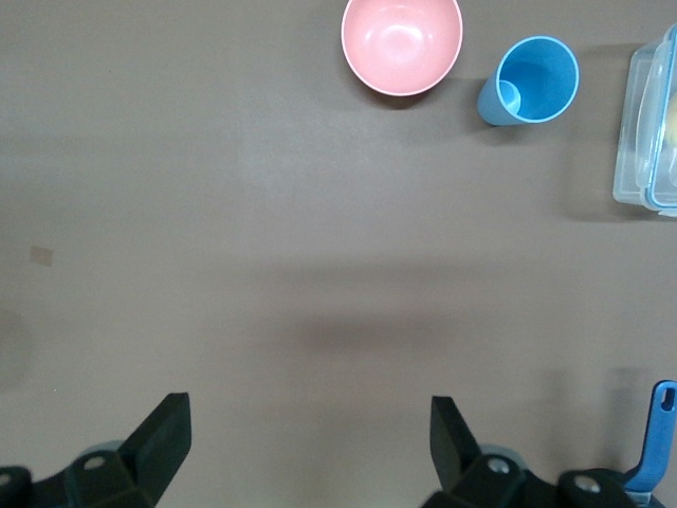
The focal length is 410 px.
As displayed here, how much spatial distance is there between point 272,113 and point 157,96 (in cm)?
14.8

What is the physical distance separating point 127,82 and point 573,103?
565 millimetres

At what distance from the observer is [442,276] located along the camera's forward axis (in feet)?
1.79

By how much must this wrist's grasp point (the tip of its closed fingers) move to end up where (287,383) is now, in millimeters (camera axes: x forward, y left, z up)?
(408, 65, -119)

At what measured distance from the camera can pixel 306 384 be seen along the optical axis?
572 mm

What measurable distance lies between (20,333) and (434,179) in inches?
23.82

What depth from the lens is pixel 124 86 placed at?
20.24 inches

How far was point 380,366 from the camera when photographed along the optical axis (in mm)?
566

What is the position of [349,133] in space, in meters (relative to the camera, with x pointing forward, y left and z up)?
(0.520, -0.011, 0.155)

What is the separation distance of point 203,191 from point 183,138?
2.80 inches

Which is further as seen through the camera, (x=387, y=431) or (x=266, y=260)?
(x=387, y=431)

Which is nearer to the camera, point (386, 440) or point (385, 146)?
point (385, 146)

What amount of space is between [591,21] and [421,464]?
2.052 feet

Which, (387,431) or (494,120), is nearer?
(494,120)

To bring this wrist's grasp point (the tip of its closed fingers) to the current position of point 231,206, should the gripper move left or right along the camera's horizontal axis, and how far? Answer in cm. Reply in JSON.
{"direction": "left", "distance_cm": 13.3}

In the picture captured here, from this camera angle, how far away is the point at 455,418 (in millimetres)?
128

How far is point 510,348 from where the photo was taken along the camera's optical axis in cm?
56.1

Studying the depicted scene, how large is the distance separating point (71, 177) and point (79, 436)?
37.1 centimetres

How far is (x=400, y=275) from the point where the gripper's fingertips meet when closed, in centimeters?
39.5

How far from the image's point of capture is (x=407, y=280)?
0.55 m

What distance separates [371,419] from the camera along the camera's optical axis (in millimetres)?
578

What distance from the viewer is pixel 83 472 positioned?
0.331 feet

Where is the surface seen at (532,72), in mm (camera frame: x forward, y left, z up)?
(460, -217, 208)

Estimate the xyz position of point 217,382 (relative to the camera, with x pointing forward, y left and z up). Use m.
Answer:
(0.573, 0.174, -0.178)

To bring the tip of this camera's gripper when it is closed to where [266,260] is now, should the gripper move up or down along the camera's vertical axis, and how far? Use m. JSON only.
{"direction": "up", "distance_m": 0.053}
